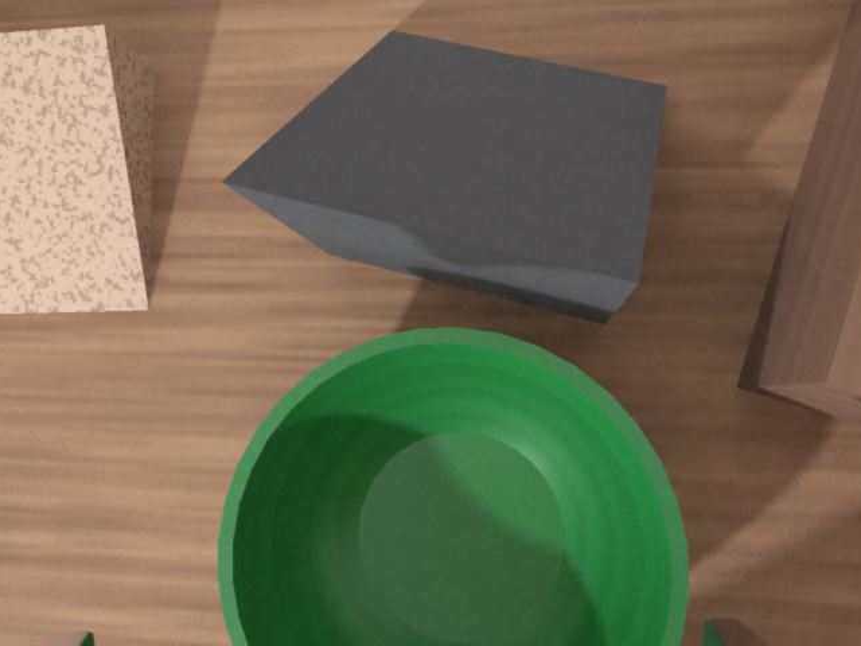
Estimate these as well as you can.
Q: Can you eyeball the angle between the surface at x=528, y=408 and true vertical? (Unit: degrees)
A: 40°
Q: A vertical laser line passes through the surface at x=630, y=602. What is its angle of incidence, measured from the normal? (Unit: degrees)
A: 60°
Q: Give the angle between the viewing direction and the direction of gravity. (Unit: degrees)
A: 9°
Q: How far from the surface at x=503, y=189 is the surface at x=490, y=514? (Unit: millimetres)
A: 79 mm
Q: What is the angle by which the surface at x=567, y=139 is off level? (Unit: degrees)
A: 50°
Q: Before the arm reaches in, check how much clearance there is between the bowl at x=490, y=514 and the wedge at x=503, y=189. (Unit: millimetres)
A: 10 mm
